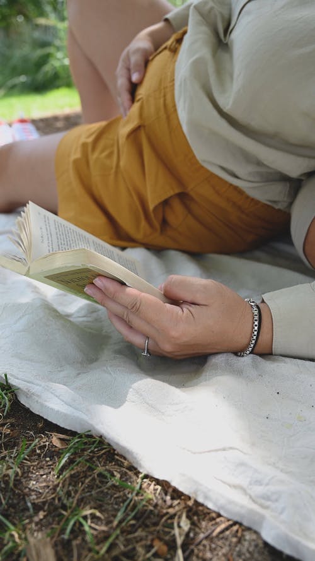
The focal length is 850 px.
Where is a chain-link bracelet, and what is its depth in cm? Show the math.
Location: (254, 327)
Endpoints: (246, 356), (256, 303)
Size in the image = √((256 - 246)² + (356 - 303)²) = 54 px
Real size ≈ 5.5 cm
Distance = focal length · real size / size in the image = 850 · 5.5 / 54 = 86.6 cm
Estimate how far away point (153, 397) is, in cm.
80.3
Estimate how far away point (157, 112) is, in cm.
105.2
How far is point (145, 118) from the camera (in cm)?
106.5
